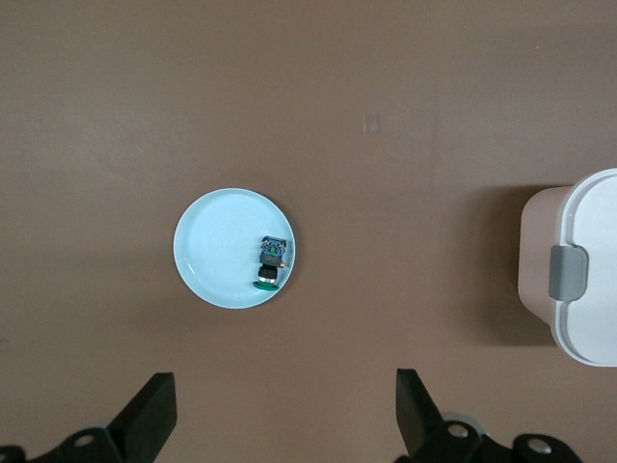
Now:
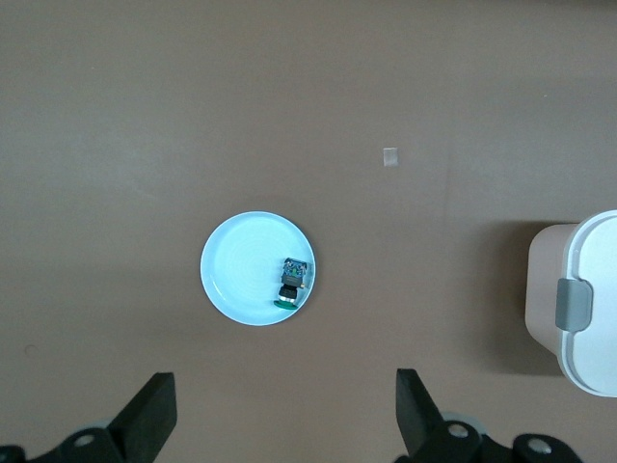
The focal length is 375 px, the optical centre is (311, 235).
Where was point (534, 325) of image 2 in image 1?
[527, 295]
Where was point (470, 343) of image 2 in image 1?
[461, 317]
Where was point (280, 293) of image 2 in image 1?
[259, 274]
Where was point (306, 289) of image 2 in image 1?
[286, 268]
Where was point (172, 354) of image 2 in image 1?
[151, 342]
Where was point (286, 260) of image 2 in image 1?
[264, 239]
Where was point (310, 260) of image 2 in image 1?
[290, 238]
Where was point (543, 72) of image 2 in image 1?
[534, 21]
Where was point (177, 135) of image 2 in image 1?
[139, 109]
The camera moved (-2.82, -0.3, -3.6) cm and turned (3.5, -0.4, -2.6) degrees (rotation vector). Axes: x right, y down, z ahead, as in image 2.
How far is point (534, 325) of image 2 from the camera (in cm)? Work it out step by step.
Match in image 1: (527, 295)
Lens distortion: small
Without the rotation = (527, 295) rotated by (-3.5, 0.4, 2.6) degrees = (530, 329)
Shift in x = 530 - 534 = -4 px, too small to triangulate
Estimated depth ≈ 56.4 cm
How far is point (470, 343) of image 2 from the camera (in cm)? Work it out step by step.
Match in image 1: (461, 317)
Lens distortion: small
Without the rotation = (461, 317) rotated by (-3.5, 0.4, 2.6) degrees = (462, 349)
Shift in x = 462 - 470 = -8 px, too small to triangulate
Estimated depth ≈ 61.7 cm
